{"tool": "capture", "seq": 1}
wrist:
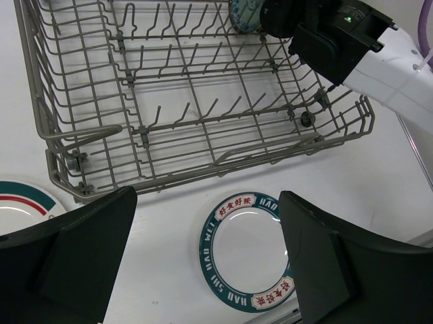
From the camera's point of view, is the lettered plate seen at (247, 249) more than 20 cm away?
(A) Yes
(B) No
A
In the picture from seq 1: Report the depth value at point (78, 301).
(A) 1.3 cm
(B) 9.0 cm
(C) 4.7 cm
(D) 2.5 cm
B
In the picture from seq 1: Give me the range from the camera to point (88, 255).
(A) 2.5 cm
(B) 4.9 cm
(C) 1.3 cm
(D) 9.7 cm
D
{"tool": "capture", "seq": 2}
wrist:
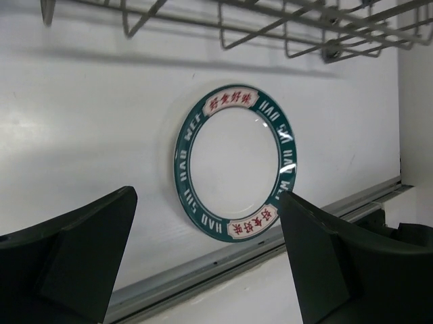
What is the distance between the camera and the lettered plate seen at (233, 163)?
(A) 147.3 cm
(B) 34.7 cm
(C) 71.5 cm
B
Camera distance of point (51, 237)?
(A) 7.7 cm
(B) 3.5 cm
A
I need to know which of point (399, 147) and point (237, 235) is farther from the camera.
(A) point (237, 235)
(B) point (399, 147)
B
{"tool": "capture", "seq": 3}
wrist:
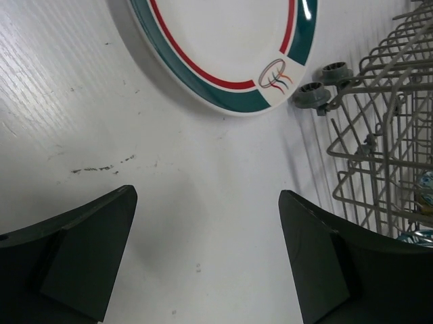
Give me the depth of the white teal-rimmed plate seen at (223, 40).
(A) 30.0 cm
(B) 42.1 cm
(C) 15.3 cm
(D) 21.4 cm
D
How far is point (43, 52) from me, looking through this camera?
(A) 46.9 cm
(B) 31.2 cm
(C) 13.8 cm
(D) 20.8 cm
C
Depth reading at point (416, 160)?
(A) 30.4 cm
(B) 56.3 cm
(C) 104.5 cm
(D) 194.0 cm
B
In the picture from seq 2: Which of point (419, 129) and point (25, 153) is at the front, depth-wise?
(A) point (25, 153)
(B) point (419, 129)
A
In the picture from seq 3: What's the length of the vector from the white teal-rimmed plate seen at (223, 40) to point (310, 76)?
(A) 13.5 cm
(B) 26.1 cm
A
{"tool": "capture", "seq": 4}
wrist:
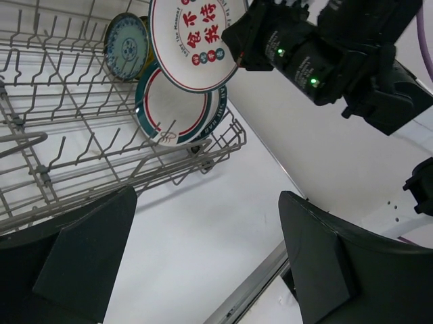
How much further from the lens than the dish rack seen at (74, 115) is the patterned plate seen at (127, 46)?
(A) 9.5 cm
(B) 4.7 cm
A
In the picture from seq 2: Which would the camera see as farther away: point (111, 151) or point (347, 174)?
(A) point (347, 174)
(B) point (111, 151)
A
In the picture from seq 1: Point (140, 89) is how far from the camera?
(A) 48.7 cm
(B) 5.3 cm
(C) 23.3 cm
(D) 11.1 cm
A
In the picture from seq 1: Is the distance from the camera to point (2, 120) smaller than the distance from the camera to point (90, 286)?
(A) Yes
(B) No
B
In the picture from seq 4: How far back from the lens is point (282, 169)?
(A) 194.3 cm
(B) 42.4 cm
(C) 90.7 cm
C
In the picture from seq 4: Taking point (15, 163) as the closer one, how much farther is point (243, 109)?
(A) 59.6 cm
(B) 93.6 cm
A
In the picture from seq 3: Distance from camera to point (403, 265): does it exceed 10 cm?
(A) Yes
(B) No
B
